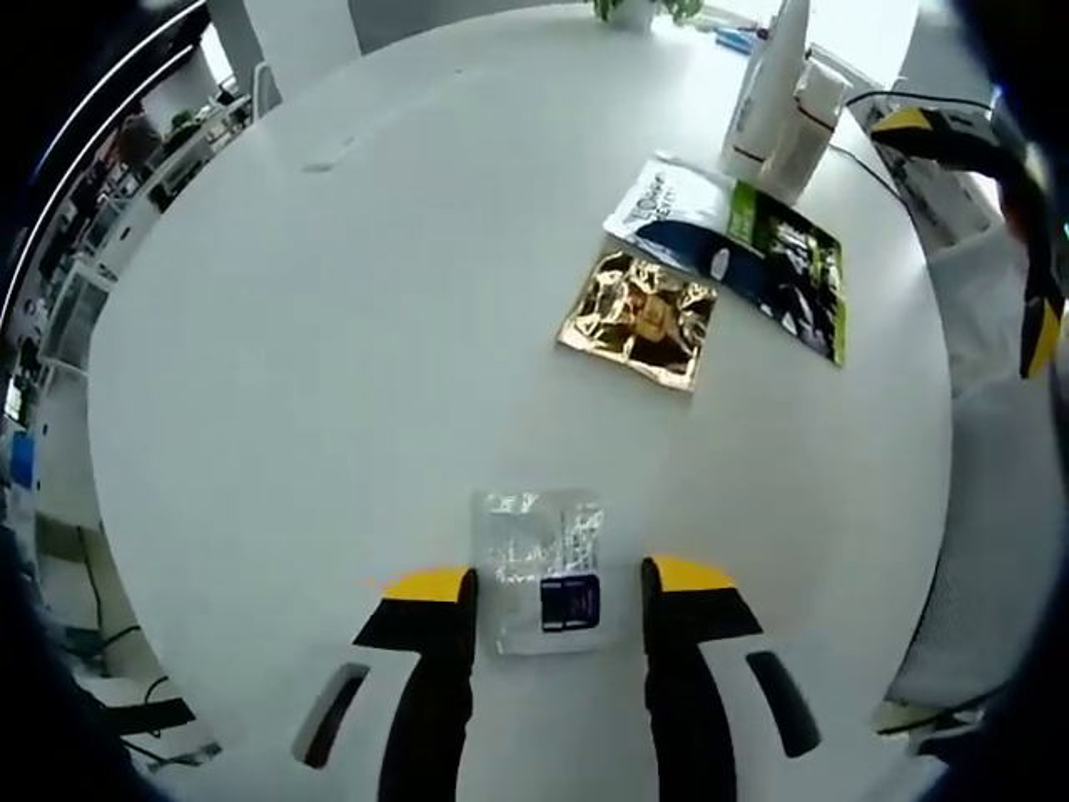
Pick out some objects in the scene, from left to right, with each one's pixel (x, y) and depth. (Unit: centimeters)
1. clear plastic packet: [537, 562], 12.3 cm
2. gold foil packet: [640, 314], 15.7 cm

